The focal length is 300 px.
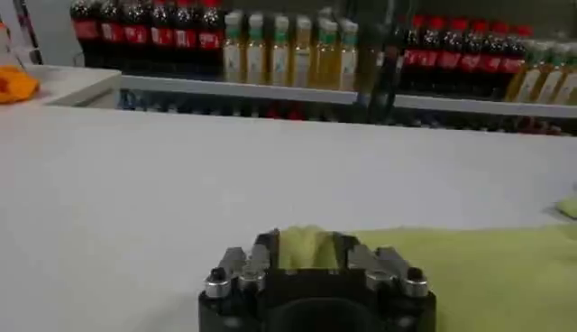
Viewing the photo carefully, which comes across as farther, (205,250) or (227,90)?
(227,90)

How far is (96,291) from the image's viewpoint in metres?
0.17

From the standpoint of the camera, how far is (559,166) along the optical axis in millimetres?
410

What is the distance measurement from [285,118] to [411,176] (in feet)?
2.42

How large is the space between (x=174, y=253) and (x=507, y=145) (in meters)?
0.51

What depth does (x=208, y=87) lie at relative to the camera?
2.998ft

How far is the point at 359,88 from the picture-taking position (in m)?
0.94

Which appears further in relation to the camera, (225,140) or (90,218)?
(225,140)

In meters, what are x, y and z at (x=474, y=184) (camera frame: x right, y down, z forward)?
(0.213, 0.017, 0.339)

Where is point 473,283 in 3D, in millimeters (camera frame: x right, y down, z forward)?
(130, 80, 208)

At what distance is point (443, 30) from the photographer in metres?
0.93

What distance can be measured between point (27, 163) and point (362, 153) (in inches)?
14.48

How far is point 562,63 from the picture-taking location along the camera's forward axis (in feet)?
3.19

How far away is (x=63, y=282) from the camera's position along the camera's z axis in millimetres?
179

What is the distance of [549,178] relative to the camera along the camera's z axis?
372 mm

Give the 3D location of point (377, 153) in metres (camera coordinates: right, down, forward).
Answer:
(0.115, -0.021, 0.391)

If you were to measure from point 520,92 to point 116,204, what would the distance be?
48.57 inches

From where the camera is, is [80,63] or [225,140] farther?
[80,63]

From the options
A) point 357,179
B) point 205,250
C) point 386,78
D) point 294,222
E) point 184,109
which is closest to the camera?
point 205,250

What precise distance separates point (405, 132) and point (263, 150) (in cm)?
24.4

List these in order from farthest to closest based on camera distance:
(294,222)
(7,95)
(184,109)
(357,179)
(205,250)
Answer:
(184,109), (7,95), (357,179), (294,222), (205,250)

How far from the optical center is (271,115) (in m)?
1.04

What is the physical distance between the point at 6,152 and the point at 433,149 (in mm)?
512
